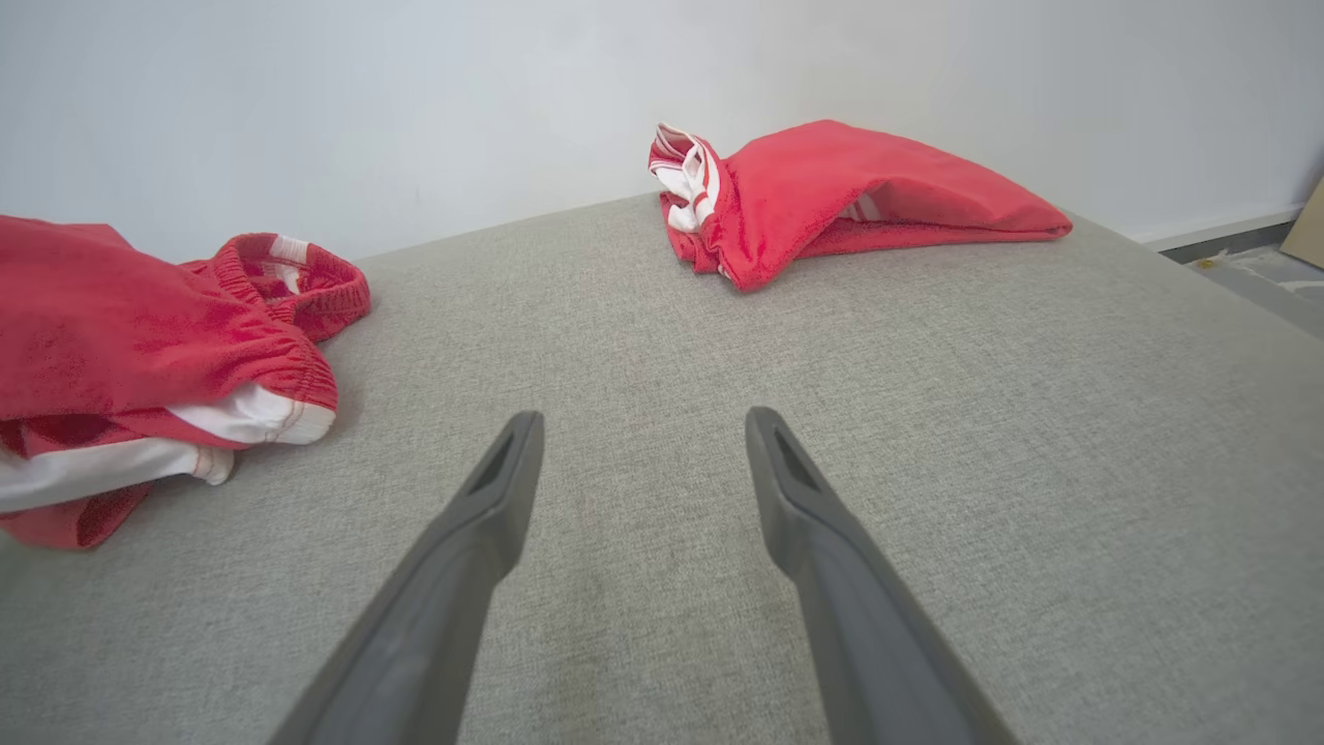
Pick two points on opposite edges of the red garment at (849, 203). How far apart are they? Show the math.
Physical size ≈ 20.1 cm
Edge pixels: (663, 209), (1039, 198)
Apparent size = sqrt((1039 - 663)^2 + (209 - 198)^2) = 376 px
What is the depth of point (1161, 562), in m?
0.131
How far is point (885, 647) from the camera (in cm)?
6.3
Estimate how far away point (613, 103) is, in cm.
50.5
